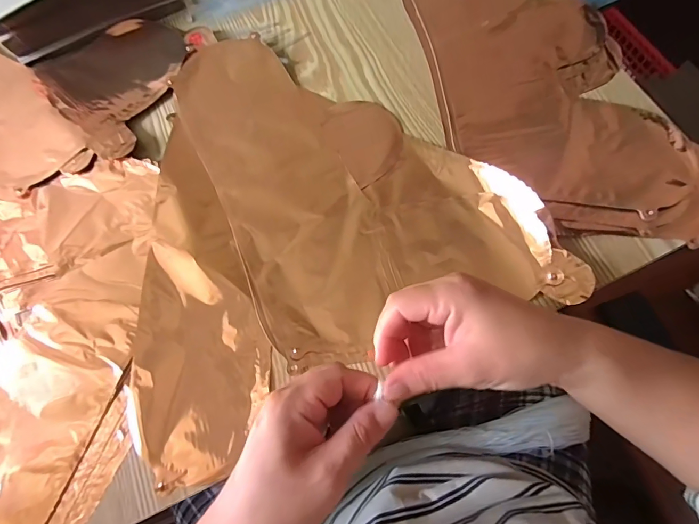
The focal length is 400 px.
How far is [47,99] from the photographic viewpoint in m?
0.44

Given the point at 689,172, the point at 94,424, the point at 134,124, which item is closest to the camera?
the point at 94,424

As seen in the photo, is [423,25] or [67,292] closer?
[67,292]

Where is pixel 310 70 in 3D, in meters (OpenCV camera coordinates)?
(-0.045, -0.219, 0.445)

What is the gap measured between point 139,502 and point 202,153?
1.040 ft

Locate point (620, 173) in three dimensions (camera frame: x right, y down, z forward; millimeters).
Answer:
(266, -88, 389)

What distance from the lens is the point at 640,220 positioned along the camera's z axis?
0.37 meters

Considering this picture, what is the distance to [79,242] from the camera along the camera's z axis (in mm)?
390

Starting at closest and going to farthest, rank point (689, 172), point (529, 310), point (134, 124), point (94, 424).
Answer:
point (529, 310), point (94, 424), point (689, 172), point (134, 124)

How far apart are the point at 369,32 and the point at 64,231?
395 millimetres

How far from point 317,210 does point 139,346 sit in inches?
7.94

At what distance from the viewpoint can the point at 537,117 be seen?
1.355ft

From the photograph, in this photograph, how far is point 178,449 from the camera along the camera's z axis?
33.4 cm

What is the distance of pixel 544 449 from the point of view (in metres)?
0.48

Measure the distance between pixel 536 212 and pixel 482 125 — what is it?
0.12 m

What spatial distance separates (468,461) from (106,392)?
0.35m

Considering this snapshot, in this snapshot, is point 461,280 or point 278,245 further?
point 278,245

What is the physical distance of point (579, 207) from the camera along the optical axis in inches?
14.88

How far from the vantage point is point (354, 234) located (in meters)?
0.38

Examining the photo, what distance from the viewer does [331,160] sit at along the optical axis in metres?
0.41

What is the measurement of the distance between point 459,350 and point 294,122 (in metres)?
0.30

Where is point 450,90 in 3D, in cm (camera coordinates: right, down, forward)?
(11.1, -18.8, 42.9)

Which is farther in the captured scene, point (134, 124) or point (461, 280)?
point (134, 124)
